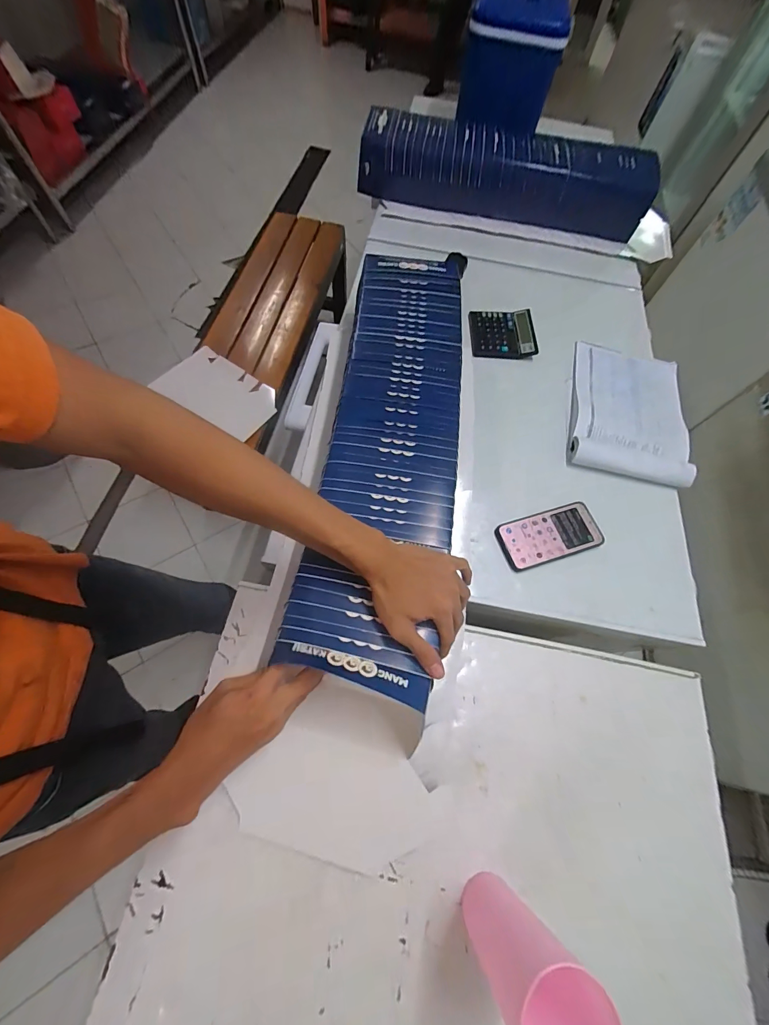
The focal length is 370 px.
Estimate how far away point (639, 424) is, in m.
0.693
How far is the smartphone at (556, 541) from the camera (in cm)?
59.5
